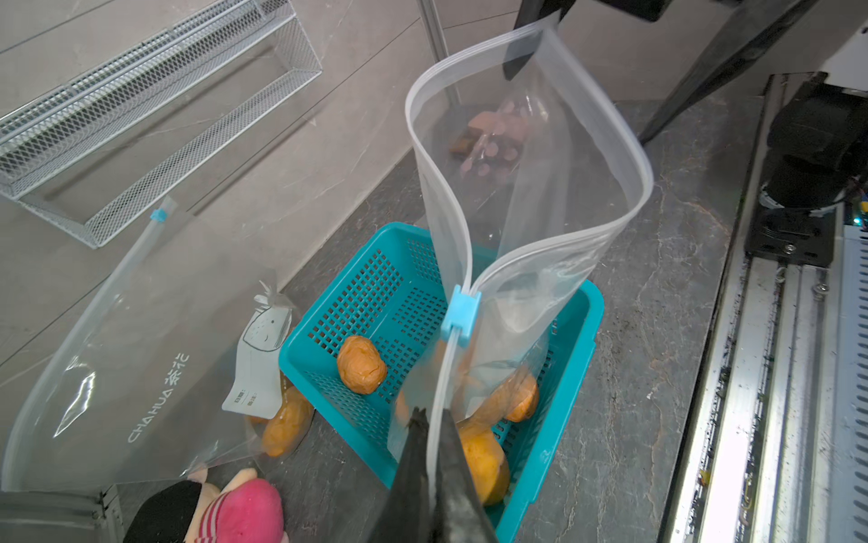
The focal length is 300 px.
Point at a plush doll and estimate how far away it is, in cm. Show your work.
Location: (191, 513)
Endpoints: (142, 505), (280, 505)
Apparent size = 280 - 142 = 138 px
Real size ≈ 16.2 cm
Distance = focal length * real size / apparent size = 300 * 16.2 / 138 = 35.2 cm
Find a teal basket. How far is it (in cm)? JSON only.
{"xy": [384, 300], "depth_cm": 51.9}
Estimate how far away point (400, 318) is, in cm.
50.9
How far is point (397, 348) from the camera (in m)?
0.475
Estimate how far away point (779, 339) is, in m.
0.323
